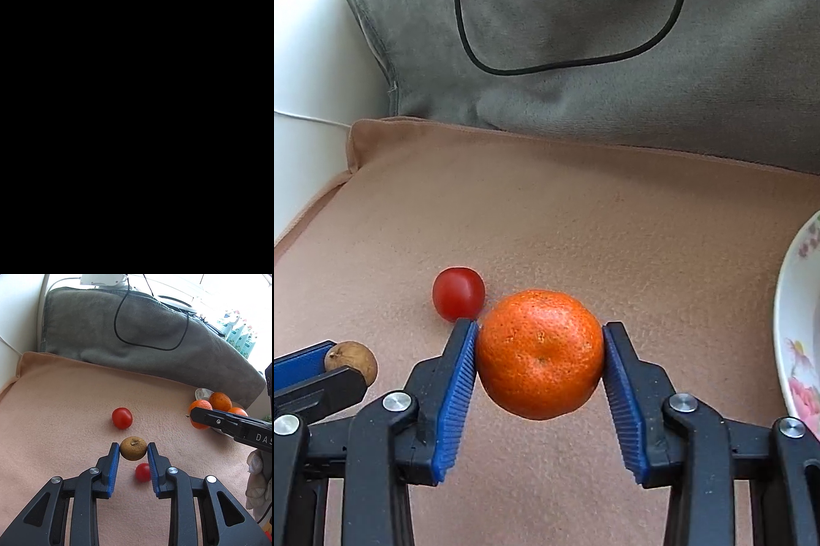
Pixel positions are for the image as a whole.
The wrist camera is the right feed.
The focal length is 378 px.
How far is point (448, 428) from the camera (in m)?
0.074
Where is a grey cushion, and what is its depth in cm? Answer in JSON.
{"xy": [717, 32], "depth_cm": 16.2}
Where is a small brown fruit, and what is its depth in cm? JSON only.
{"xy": [352, 362], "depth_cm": 15.4}
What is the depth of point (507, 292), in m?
0.225
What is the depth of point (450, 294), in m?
0.209
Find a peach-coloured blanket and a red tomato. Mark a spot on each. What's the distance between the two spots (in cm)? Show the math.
Peach-coloured blanket: pixel (594, 229), depth ~ 23.6 cm
Red tomato: pixel (457, 293), depth ~ 20.9 cm
Offset across the image ~ 8.9 cm
Depth offset = 23.6 - 20.9 = 2.7 cm
Total distance = sqrt(offset across the image**2 + depth offset**2) = sqrt(8.9**2 + 2.7**2) = 9.3 cm
